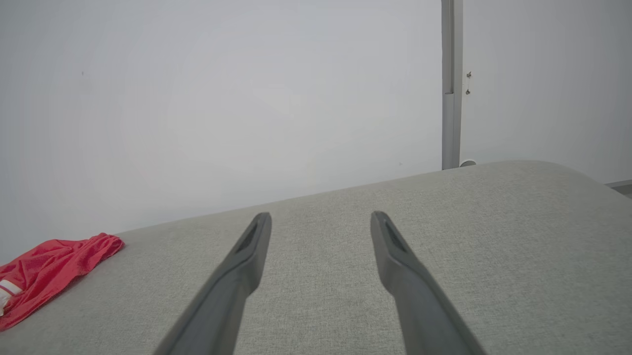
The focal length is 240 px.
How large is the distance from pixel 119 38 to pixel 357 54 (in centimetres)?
49.8

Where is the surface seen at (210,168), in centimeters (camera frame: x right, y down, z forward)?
(-27.0, -2.1, 61.8)

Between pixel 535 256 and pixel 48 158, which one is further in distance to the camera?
pixel 48 158

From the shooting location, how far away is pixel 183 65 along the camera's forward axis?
512mm

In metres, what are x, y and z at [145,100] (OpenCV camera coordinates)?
(-0.388, -0.175, 0.543)

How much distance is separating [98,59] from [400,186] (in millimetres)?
676

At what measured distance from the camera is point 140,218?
0.685 metres

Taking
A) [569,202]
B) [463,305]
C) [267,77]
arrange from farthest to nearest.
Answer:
[267,77] → [569,202] → [463,305]

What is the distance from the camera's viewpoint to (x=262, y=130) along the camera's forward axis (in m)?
0.574

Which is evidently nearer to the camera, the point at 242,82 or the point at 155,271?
the point at 155,271

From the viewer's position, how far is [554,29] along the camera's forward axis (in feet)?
1.581

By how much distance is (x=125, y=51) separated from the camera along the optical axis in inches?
19.57

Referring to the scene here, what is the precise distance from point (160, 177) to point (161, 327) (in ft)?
1.526

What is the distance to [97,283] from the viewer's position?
14.48 inches

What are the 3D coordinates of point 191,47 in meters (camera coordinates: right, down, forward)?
(-0.259, -0.271, 0.496)

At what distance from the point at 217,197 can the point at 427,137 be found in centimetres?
56.0

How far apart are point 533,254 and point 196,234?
469 millimetres

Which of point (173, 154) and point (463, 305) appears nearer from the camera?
point (463, 305)

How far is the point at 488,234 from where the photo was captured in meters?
0.273

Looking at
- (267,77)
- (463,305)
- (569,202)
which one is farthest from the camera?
(267,77)

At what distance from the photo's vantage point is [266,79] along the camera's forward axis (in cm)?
52.5

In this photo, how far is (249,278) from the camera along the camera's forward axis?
0.254 feet

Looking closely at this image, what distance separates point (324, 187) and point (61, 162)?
697 millimetres
